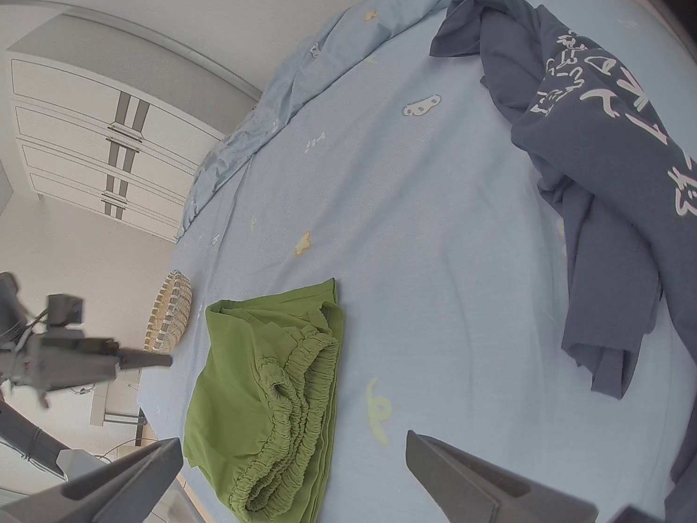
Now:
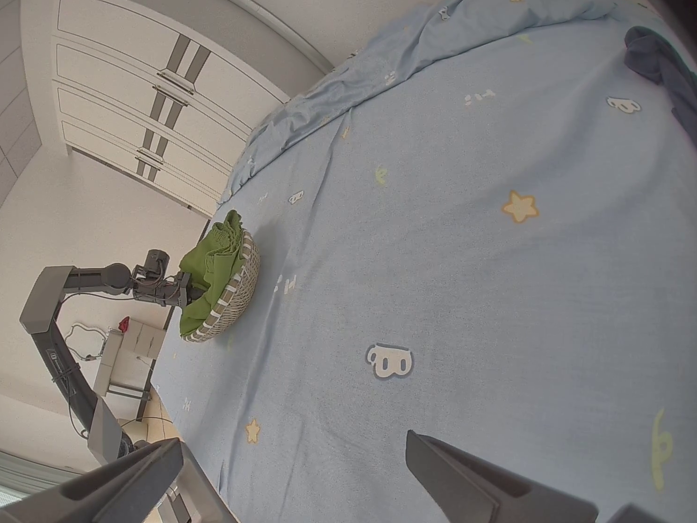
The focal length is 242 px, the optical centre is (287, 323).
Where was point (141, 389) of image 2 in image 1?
[136, 415]
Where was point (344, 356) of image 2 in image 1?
hidden
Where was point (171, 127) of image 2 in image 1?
[128, 171]
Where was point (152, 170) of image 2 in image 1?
[118, 210]
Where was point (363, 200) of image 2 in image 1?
[242, 244]
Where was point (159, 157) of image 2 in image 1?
[122, 197]
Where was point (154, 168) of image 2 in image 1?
[119, 207]
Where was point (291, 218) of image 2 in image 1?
[211, 258]
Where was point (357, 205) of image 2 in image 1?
[239, 248]
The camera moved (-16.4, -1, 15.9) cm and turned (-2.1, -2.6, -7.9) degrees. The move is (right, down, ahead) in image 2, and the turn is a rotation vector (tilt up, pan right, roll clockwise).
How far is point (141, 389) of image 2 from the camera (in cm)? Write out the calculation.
Same point in image 1: (136, 415)
Lens distortion: too large to triangulate
Depth by eye ≈ 303.5 cm
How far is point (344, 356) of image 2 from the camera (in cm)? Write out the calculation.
Same point in image 1: hidden, so can't triangulate
Depth by eye ≈ 27.1 cm
